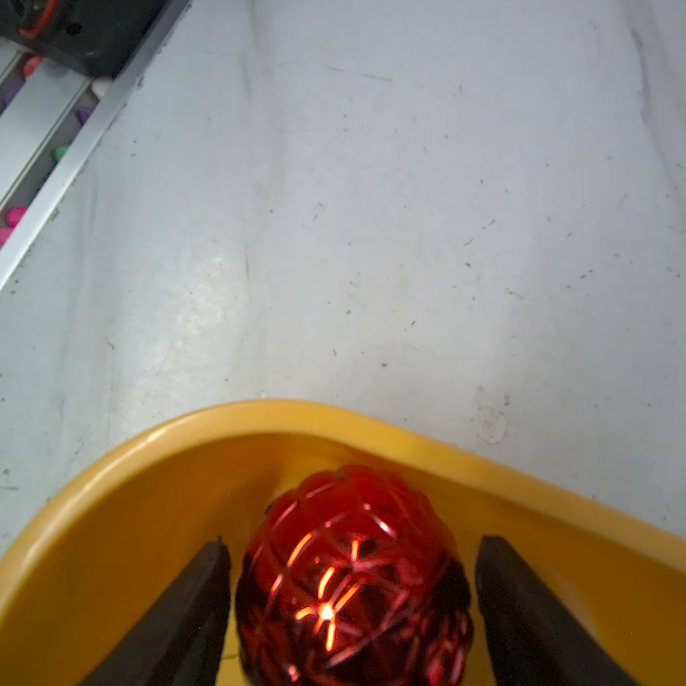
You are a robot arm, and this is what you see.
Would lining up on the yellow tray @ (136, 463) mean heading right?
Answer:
No
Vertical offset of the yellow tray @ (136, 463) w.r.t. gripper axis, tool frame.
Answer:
Up by 0.041 metres
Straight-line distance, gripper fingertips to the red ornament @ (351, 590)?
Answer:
Approximately 0.023 metres
